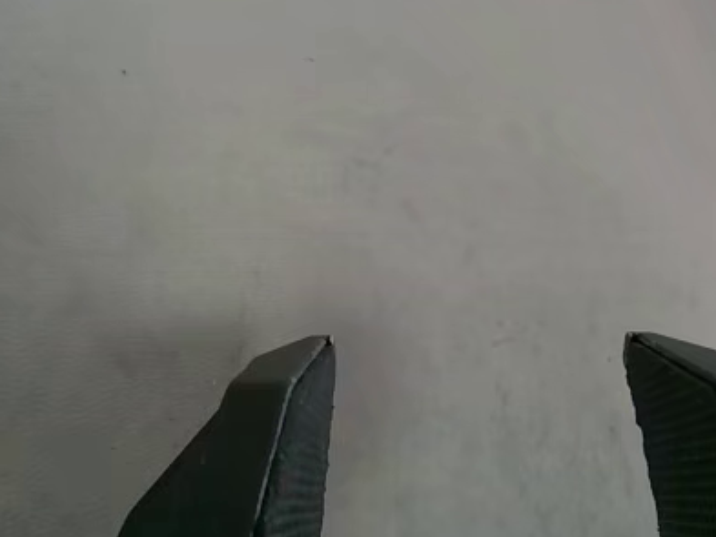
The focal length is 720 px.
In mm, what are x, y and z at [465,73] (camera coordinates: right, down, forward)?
(30, -54, 199)

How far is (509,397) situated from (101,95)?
103 millimetres

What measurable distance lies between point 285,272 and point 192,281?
19mm

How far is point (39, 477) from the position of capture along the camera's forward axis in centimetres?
9.2

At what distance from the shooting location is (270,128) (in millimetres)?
141

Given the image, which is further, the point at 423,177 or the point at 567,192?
the point at 567,192

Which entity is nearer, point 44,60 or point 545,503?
point 44,60

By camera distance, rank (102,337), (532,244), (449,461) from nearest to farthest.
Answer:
(102,337) < (449,461) < (532,244)

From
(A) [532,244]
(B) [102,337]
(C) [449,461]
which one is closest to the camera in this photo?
(B) [102,337]

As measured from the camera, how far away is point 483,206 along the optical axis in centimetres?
18.1

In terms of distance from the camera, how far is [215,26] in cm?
14.2

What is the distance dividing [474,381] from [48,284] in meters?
0.089

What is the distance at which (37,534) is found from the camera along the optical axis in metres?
0.090

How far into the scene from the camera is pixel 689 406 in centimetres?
7.9

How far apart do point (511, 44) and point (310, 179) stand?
0.114 metres

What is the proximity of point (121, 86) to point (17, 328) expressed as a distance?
0.152ft

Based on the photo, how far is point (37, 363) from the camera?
0.098 meters

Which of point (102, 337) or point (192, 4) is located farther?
point (192, 4)

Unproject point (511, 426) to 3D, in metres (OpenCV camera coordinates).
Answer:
(0.034, 0.035, 0.156)

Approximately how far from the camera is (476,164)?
0.185 meters

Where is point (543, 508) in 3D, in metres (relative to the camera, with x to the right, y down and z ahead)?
(0.041, 0.053, 0.152)

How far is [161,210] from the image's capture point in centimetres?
11.8

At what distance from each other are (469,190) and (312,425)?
0.103 metres
